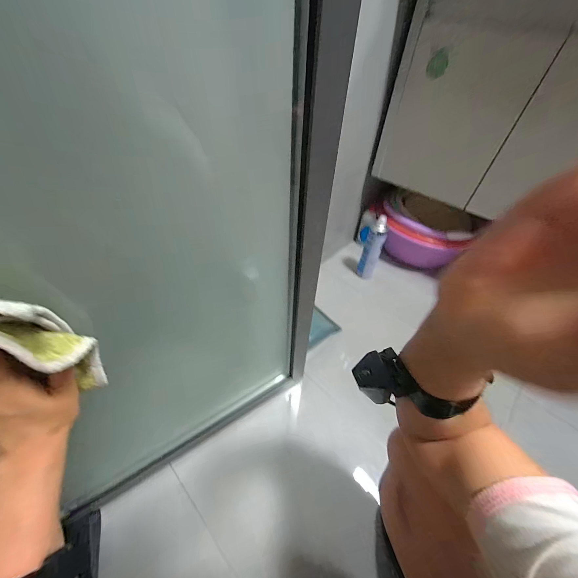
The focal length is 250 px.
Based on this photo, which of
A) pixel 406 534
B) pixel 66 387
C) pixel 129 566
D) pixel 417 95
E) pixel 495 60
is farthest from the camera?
pixel 417 95

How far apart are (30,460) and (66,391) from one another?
60mm

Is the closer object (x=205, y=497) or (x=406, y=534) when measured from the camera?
(x=406, y=534)

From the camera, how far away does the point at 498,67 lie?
1.932ft

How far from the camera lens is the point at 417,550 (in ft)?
0.919

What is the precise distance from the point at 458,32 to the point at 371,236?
0.530m

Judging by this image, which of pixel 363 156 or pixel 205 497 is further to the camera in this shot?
pixel 363 156

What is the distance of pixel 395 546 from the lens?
0.992 feet

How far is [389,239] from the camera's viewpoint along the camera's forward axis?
0.963m

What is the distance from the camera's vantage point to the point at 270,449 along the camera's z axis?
0.614 metres

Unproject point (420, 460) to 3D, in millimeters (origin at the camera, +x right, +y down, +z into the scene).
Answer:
(136, 177, 254)

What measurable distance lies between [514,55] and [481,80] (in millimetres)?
87

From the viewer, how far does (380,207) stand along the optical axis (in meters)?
1.005

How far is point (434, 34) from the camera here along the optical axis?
2.007 ft

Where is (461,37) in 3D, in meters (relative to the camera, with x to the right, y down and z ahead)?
(0.415, -0.603, 0.590)

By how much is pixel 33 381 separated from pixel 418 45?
3.320ft

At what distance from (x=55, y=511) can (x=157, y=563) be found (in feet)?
1.291

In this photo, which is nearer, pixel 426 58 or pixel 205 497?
pixel 205 497

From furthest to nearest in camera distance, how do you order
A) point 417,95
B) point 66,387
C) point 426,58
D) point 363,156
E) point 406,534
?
point 363,156, point 417,95, point 426,58, point 406,534, point 66,387

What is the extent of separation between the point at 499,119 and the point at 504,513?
0.811 metres

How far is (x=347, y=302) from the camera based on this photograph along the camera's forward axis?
1.049 metres

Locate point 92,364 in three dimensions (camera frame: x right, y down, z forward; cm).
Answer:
(-21.6, 8.2, 26.9)

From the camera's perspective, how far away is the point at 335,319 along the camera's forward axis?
1063 millimetres
